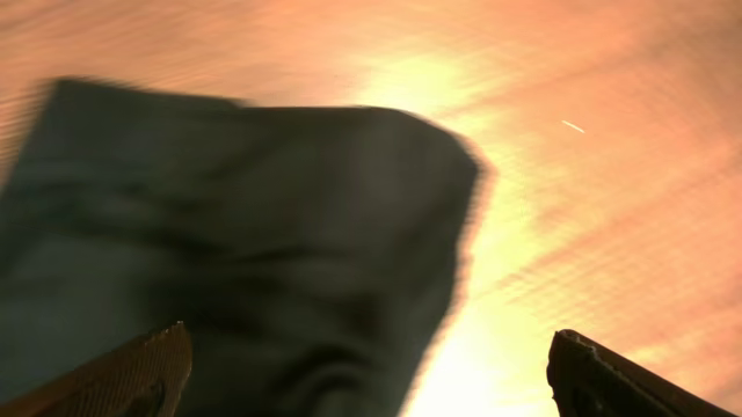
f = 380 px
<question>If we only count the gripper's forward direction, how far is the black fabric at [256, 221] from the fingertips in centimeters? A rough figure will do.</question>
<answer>15 cm</answer>
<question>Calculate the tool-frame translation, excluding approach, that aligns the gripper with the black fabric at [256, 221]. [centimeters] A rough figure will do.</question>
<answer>Left: 8 cm, down: 4 cm</answer>
